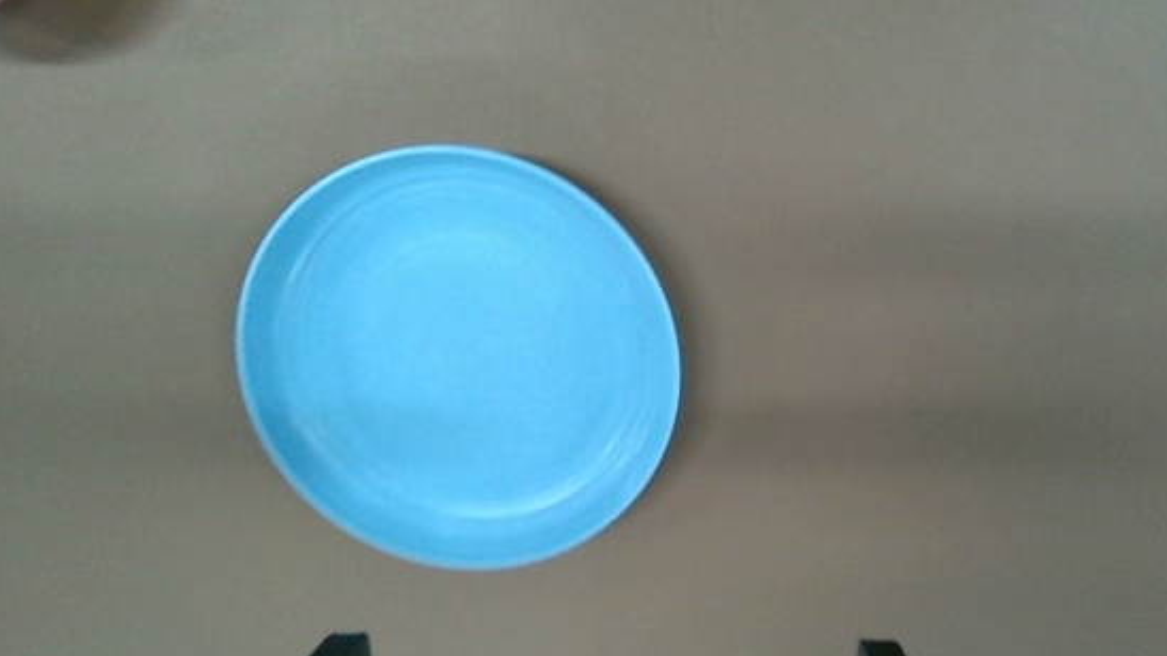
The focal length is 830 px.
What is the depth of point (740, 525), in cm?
41.4
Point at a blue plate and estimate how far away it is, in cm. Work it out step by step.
Location: (461, 356)
Opposite edges: (299, 197), (618, 516)
Span in the image = sqrt((618 - 299)**2 + (516 - 197)**2) = 451 px
True span ~ 20.0 cm
Distance from the camera = focal length * true span / span in the image = 830 * 20.0 / 451 = 36.8 cm
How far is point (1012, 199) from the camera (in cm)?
36.4
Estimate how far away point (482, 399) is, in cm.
38.9
